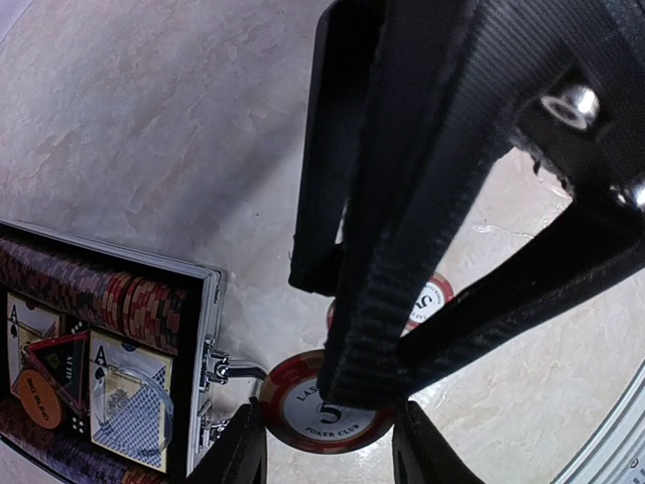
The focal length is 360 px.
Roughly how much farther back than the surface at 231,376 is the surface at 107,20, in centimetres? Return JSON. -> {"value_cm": 4.0}
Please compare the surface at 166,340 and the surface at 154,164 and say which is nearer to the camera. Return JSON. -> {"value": "surface at 166,340"}
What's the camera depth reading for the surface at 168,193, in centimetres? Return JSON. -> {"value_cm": 22.4}
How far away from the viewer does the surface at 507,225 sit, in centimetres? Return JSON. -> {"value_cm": 21.3}
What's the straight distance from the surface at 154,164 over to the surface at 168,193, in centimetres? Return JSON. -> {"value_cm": 2.4}
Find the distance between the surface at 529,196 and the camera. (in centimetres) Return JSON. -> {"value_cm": 21.3}
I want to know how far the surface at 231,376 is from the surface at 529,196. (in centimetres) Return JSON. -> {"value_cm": 22.3}
